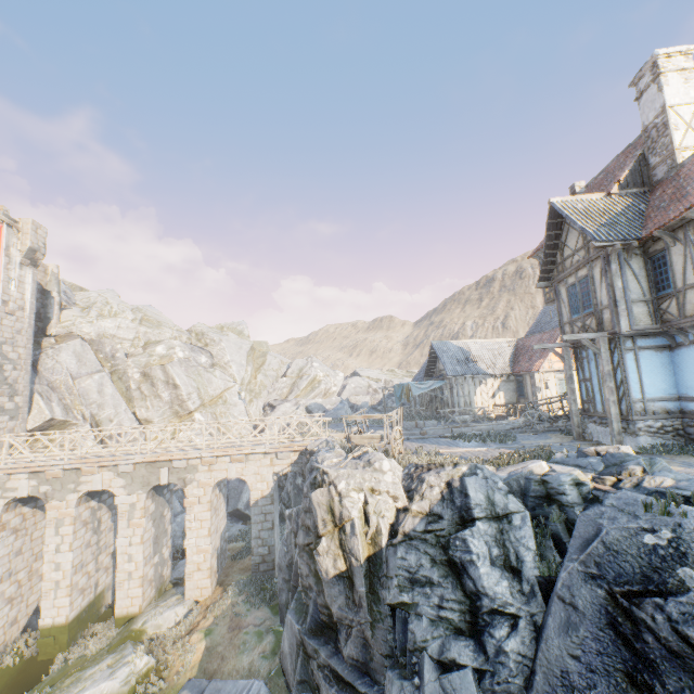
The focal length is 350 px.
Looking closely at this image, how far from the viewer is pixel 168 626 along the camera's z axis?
14984 mm

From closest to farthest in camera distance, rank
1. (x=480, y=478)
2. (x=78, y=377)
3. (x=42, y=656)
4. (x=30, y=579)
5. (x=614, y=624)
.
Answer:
(x=614, y=624)
(x=480, y=478)
(x=42, y=656)
(x=30, y=579)
(x=78, y=377)

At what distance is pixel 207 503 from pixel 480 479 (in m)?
13.8

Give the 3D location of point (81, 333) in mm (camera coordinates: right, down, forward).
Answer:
(-22958, -1174, 30047)

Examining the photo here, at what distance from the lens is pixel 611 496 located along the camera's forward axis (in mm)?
6680

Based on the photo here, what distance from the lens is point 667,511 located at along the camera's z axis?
5.73 metres

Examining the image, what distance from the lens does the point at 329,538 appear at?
948 cm

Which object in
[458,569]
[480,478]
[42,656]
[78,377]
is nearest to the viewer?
[458,569]

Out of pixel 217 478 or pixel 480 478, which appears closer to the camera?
pixel 480 478

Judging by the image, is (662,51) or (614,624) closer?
(614,624)

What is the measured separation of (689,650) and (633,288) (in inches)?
421

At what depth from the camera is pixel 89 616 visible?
16.8 metres

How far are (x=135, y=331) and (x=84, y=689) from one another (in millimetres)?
28451

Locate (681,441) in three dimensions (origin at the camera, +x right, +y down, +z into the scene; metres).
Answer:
(10.98, 3.11, 11.39)

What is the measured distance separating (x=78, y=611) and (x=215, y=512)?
702cm

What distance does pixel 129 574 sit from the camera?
15.9 m

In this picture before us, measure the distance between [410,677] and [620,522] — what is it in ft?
16.0

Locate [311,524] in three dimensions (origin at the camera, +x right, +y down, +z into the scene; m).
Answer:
(-1.07, 5.40, 10.57)

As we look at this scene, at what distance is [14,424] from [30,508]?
6543 mm

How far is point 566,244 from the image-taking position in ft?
48.5

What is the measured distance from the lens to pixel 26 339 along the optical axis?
22094 millimetres

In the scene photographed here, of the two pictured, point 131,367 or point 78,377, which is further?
point 131,367

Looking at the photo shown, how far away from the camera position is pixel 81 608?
1628 cm
